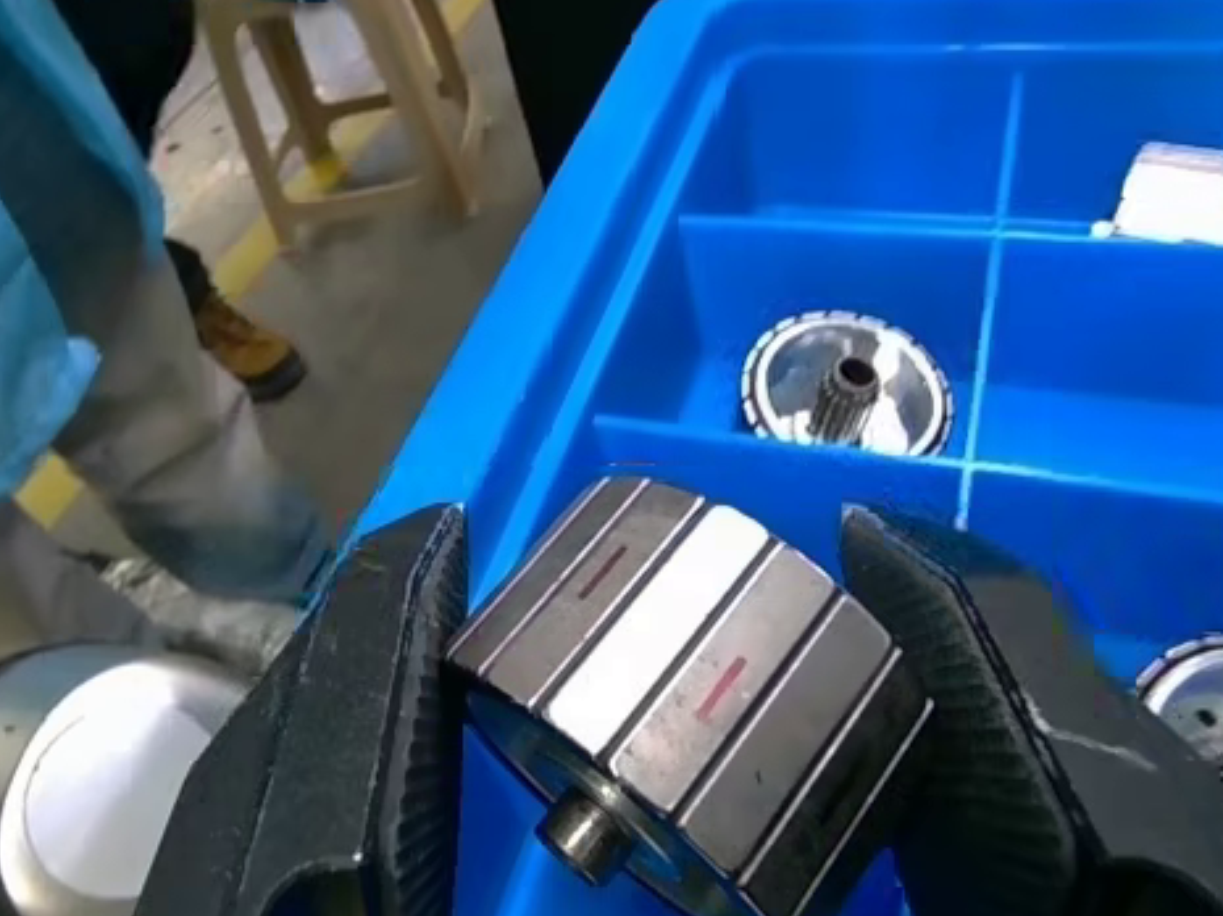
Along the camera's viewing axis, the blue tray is 0.196 m out.
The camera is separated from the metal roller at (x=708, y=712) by 0.075 m.
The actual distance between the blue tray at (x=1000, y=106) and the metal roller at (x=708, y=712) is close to 0.165 m.
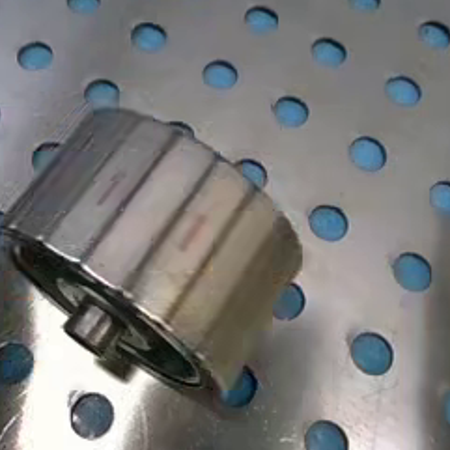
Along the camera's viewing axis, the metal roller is 0.087 m out.
